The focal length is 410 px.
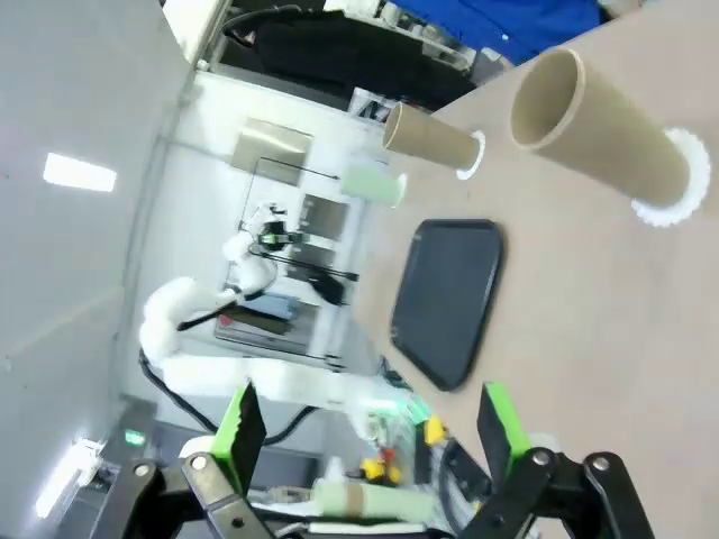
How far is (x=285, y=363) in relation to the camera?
3.346 feet

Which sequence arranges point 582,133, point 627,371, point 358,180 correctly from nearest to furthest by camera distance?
point 582,133, point 627,371, point 358,180

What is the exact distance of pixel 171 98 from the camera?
354.1 cm

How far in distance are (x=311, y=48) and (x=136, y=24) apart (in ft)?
4.955

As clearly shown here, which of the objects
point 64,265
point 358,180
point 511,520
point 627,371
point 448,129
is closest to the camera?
point 511,520

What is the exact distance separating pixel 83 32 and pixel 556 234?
2730 mm

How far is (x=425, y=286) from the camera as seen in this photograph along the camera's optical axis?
0.759 meters

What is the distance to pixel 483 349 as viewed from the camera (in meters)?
0.529

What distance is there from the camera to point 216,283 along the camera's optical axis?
4.118 meters

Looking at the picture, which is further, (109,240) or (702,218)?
(109,240)

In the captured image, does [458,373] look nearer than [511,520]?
No

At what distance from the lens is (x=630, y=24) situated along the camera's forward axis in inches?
13.28

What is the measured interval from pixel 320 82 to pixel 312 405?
7.345ft

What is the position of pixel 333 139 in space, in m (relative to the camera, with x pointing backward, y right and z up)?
(-4.210, -0.311, 1.517)

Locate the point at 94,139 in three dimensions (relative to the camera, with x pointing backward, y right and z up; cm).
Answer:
(-240.9, -194.6, 103.0)

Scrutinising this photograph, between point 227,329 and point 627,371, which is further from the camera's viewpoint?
point 227,329

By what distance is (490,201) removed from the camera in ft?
1.955

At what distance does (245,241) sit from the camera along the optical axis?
116.9 cm

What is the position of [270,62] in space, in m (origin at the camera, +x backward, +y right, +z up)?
(-2.245, -0.570, 1.357)

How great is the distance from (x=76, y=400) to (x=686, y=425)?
409.3cm

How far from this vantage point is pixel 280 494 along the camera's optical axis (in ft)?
10.845

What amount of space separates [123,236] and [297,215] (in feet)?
5.900

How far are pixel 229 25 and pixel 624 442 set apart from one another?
2.720 meters
